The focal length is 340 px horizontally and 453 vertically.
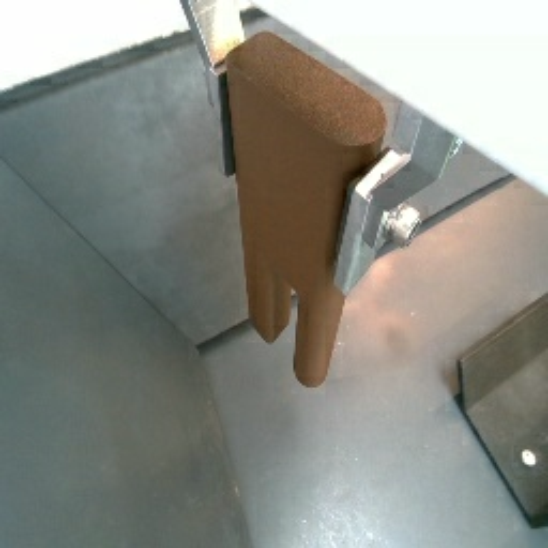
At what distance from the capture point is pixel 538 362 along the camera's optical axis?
0.316 m

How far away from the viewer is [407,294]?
0.357 m

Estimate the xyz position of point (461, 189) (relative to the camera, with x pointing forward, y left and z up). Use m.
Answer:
(0.400, -0.233, 0.079)

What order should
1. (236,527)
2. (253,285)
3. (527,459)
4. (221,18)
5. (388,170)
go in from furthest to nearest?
(527,459) → (236,527) → (253,285) → (221,18) → (388,170)

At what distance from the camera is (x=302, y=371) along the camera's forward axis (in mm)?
222

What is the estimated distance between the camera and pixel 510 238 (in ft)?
1.269

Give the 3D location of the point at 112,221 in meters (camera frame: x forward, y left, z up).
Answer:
(0.294, 0.137, 0.036)

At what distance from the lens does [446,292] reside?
35.8 centimetres

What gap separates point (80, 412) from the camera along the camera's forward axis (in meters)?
0.211

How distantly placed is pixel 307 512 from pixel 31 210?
11.22 inches

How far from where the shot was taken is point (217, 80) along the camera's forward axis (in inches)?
5.43

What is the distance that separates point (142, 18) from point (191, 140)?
138 mm

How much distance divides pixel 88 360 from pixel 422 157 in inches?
9.04

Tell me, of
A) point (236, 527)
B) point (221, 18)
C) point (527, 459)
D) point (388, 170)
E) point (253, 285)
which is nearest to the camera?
point (388, 170)

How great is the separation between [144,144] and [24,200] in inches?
3.88

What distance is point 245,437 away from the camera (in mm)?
298

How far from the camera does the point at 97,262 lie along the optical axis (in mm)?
285

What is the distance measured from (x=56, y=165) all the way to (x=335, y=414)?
11.45 inches

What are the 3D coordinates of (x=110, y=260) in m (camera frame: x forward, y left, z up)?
(0.296, 0.140, 0.011)

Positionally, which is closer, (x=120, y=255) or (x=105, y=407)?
(x=105, y=407)

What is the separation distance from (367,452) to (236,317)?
15.1 centimetres

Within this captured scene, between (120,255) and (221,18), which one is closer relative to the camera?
(221,18)
